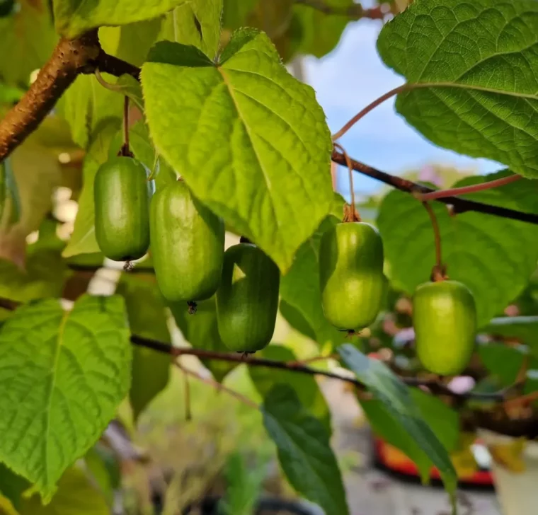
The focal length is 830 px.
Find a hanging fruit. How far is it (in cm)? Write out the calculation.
Pixel: (185, 245)
Opposite edges: (175, 182), (195, 300)
Apparent span = √((195 - 175)² + (300 - 182)²) = 120 px
Real span ≈ 3.2 cm
Distance = focal length · real span / apparent span = 830 · 3.2 / 120 = 22.1 cm
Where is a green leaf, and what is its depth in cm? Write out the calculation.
Pixel: (243, 138)
Opposite edges: (169, 42), (311, 233)
Apparent span = √((311 - 169)² + (233 - 42)²) = 238 px
Real span ≈ 5.8 cm
Distance = focal length · real span / apparent span = 830 · 5.8 / 238 = 20.2 cm
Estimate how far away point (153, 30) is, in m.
0.295
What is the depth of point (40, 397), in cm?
27.0
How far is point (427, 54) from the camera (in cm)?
24.4
